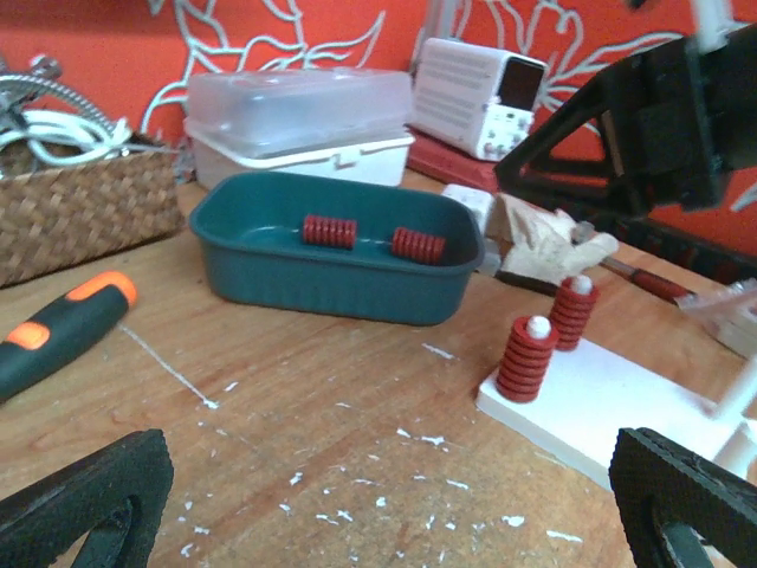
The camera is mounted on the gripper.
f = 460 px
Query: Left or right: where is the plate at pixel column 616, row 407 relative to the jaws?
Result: right
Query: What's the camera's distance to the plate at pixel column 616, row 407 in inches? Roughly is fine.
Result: 13 inches
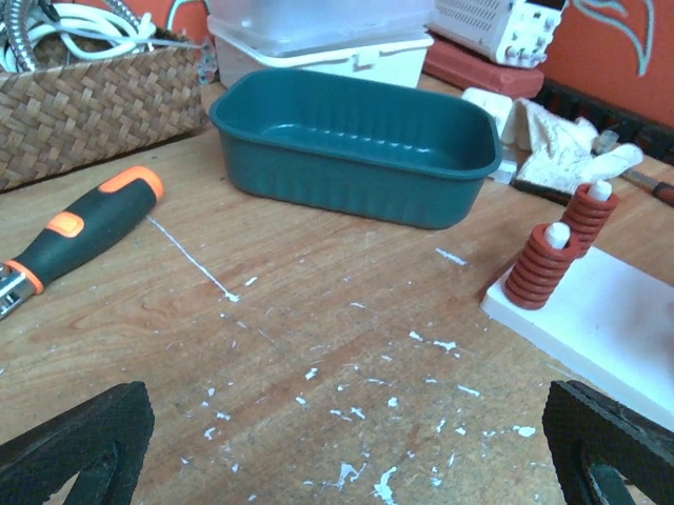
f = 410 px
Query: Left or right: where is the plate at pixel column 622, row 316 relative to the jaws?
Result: right
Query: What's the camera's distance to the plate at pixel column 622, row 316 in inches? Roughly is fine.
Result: 11 inches
